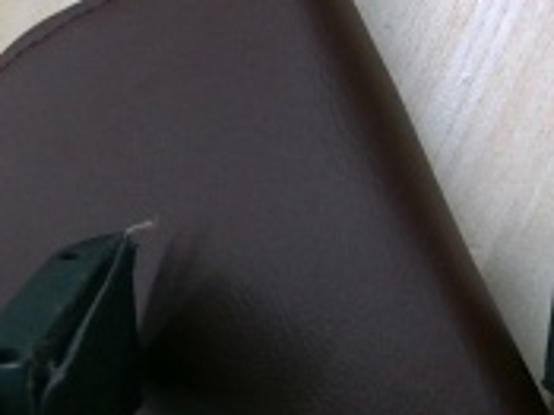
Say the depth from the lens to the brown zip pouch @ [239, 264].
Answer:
about 4.2 in
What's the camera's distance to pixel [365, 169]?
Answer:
about 4.0 in
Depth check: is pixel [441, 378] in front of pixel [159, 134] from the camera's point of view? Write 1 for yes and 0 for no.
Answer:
1
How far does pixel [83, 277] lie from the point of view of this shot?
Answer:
about 3.2 in
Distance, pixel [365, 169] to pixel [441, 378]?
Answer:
about 1.3 in
